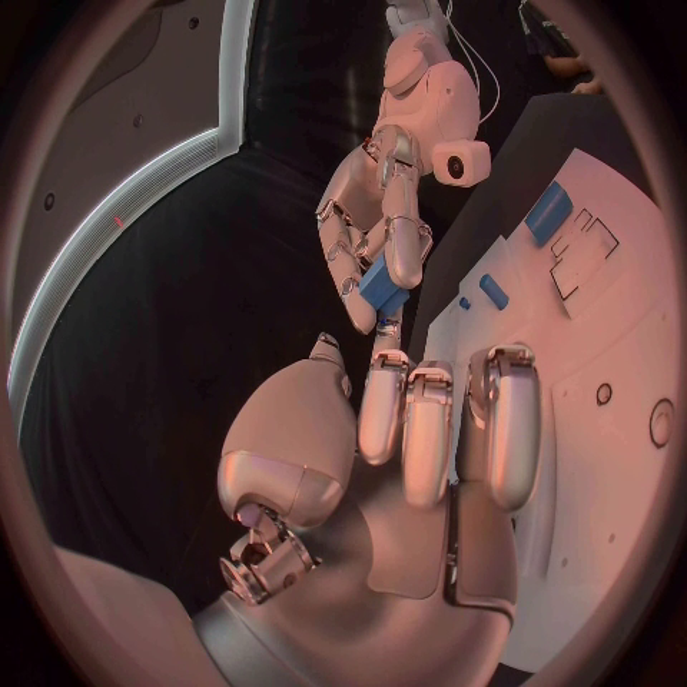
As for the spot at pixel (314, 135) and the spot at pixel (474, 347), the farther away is the spot at pixel (314, 135).
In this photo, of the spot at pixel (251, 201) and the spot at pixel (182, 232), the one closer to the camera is the spot at pixel (182, 232).
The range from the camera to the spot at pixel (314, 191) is 100.3 centimetres.
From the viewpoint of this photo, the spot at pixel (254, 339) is 63.5 centimetres away.
